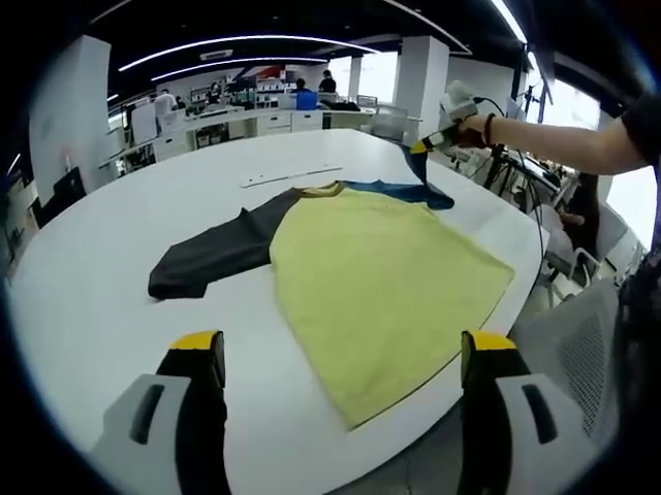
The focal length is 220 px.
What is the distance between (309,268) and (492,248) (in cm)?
35.7

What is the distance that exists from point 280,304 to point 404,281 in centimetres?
16.5

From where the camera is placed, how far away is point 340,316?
0.780 feet

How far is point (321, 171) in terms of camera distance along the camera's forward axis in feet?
1.90

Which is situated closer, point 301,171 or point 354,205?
point 354,205

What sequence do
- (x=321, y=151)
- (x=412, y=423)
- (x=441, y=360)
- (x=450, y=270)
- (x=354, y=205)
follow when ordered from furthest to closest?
1. (x=321, y=151)
2. (x=354, y=205)
3. (x=450, y=270)
4. (x=441, y=360)
5. (x=412, y=423)

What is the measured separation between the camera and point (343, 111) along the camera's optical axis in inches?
92.28

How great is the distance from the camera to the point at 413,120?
2.97 m

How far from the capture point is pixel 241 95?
4.05 m

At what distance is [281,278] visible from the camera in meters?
0.27

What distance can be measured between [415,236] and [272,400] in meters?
0.33

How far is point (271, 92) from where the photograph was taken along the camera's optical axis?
454.4 cm

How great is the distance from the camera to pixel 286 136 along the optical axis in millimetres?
950

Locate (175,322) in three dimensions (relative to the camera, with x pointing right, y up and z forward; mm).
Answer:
(-204, -98, 198)

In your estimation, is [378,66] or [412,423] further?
[378,66]

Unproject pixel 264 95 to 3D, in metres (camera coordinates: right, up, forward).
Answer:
(-1.876, 3.668, 4.270)

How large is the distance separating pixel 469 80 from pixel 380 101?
2.33m

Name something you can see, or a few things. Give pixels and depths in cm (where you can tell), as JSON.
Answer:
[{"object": "white counter", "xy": [93, 310]}, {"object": "yellow T-shirt", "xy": [381, 283], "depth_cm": 28.0}]
